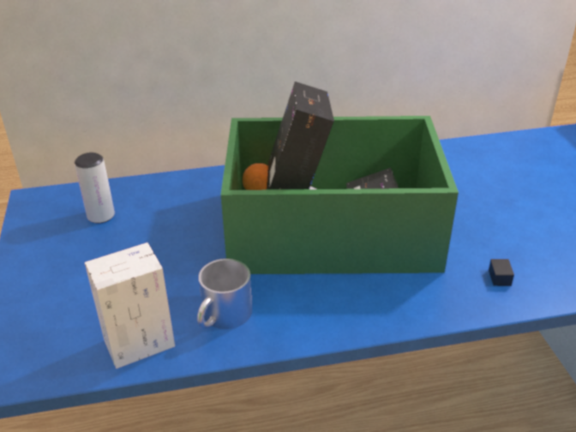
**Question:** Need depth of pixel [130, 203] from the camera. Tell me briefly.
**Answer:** Depth: 1340 millimetres.

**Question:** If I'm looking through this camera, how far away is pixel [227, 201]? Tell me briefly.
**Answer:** About 1069 millimetres.

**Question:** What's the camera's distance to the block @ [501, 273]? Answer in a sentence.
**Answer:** The block @ [501, 273] sits about 1120 millimetres away.

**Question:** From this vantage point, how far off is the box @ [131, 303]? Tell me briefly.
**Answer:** Roughly 939 millimetres from the viewpoint.

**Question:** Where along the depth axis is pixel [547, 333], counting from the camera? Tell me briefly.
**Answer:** Somewhere near 1857 millimetres.

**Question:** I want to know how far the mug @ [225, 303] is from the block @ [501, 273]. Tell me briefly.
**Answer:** Looks like 468 millimetres.

